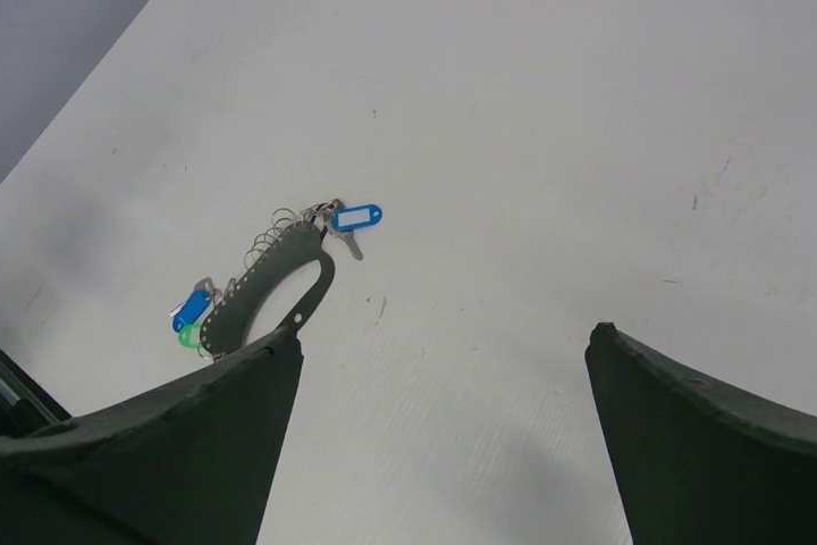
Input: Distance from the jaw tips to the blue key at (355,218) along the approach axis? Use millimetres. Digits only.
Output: 257
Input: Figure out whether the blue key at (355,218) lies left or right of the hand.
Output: left
